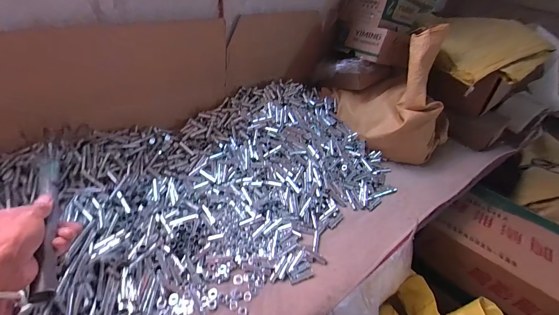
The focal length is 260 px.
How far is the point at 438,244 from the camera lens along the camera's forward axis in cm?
74.0

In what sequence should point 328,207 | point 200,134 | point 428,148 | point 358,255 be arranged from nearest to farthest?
point 358,255, point 328,207, point 200,134, point 428,148

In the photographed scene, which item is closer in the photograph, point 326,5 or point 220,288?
point 220,288

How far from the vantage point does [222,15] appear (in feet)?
1.827

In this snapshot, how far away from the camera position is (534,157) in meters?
0.842

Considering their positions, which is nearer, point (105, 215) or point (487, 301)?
point (105, 215)

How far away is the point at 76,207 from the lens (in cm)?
42.4

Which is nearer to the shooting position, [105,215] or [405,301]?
[105,215]

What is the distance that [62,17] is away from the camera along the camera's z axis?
1.370ft

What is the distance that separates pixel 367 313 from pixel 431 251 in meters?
0.423

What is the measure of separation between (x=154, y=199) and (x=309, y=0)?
1.951 ft

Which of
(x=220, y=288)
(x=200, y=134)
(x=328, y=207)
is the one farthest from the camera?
(x=200, y=134)

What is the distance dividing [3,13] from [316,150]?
574 millimetres

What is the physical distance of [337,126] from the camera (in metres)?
0.684

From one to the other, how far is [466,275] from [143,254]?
78.7 centimetres

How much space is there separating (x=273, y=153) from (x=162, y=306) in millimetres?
338

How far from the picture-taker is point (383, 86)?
0.689 metres

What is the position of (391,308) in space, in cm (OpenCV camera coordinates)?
(25.4, 34.2, 59.2)

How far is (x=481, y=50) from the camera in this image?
0.629 meters

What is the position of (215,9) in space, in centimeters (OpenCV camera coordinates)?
(-13.5, -30.9, 54.7)

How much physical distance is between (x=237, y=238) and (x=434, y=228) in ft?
1.900

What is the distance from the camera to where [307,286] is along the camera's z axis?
17.23 inches

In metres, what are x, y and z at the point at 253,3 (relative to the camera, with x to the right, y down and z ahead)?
(-0.057, -0.343, 0.581)
